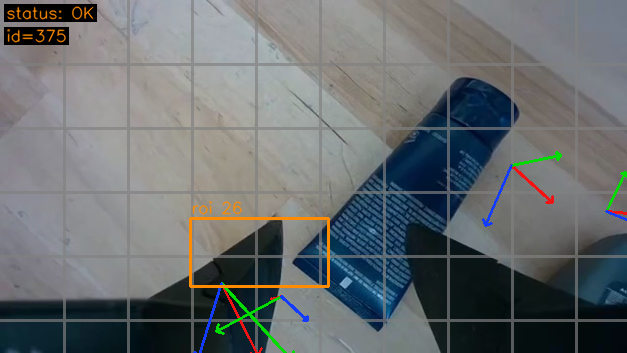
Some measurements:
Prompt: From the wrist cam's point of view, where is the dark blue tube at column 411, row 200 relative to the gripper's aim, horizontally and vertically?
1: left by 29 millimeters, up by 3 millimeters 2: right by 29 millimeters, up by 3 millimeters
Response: 2

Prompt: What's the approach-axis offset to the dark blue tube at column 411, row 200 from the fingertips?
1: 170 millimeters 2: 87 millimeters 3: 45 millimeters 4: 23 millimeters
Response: 4

